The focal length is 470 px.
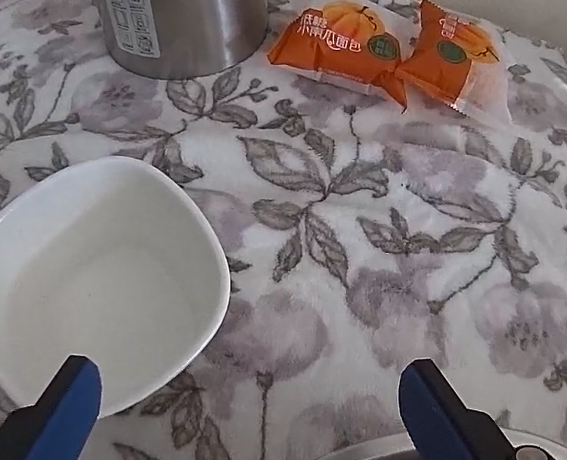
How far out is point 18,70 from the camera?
0.313 metres

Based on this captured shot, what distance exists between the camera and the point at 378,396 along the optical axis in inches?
8.68

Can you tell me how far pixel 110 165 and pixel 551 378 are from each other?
0.865 feet

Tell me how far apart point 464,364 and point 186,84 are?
0.830 feet

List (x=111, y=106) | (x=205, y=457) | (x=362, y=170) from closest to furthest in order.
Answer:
(x=205, y=457), (x=362, y=170), (x=111, y=106)

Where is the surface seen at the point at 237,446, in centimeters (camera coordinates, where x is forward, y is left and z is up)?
(20.5, 2.1, -10.4)

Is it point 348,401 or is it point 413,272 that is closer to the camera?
point 348,401

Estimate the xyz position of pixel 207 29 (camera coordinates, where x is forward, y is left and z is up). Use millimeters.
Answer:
(284, 48, 133)

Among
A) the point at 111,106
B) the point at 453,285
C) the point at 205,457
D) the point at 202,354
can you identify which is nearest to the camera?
the point at 205,457

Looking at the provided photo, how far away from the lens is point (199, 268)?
19.3 cm

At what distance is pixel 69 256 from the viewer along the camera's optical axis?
0.232 m

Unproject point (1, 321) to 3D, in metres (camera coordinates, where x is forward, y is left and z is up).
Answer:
(0.178, 0.126, -0.041)

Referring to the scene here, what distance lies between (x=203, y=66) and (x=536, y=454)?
0.983ft

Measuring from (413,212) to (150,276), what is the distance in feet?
0.507

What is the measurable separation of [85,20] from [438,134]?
0.299 m

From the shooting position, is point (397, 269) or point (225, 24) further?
point (225, 24)

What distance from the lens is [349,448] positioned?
0.155 m

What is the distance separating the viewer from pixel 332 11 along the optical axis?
290 mm

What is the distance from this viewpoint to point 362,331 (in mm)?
236

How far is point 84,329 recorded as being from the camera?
225 mm

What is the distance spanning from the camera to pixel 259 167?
0.268 m

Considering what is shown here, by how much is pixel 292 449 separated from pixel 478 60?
0.267 metres
